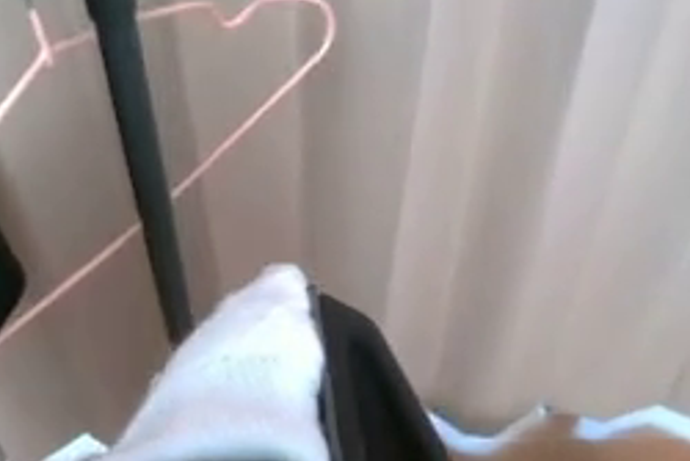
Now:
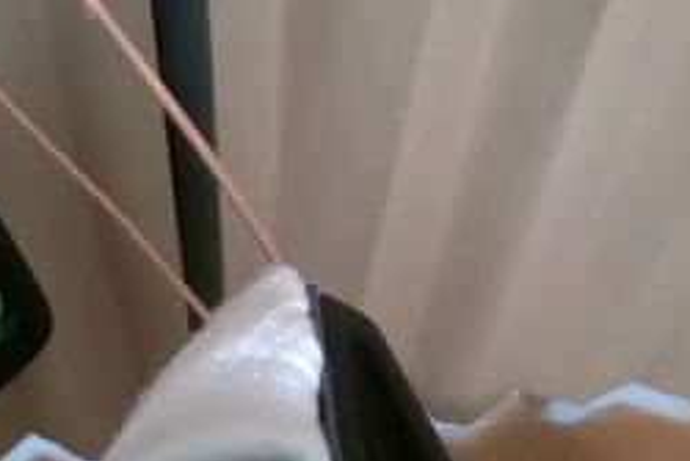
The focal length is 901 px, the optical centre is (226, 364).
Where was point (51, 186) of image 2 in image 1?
[97, 195]
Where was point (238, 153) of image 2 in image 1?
[262, 170]
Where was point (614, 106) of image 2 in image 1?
[603, 134]
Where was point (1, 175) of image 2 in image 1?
[53, 184]
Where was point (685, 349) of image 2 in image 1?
out of view
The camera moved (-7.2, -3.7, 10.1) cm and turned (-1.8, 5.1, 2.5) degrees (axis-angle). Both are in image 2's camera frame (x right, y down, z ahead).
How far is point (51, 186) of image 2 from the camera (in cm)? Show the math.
In image 1: (97, 195)
Lens distortion: small
Without the rotation = (97, 195) rotated by (1.8, -5.1, -2.5) degrees = (5, 170)
Disparity in x = 5 - 51 = -46 px
Pixels from centre = 5 - 226 = -221 px
Depth = (focal length * move right - pixels from centre * move ahead) / disparity = (901 * (-7.2) - (-221) * 10.1) / (-46) = (-6487.2 - (-2232.1)) / (-46) = -4255.1 / (-46) = 92.5 cm
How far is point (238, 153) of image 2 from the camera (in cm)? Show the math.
In image 1: (262, 170)
Lens distortion: small
Without the rotation = (262, 170) rotated by (1.8, -5.1, -2.5) degrees = (173, 140)
Disparity in x = 173 - 238 = -65 px
Pixels from centre = 173 - 226 = -53 px
Depth = (focal length * move right - pixels from centre * move ahead) / disparity = (901 * (-7.2) - (-53) * 10.1) / (-65) = (-6487.2 - (-535.3)) / (-65) = -5951.9 / (-65) = 91.6 cm
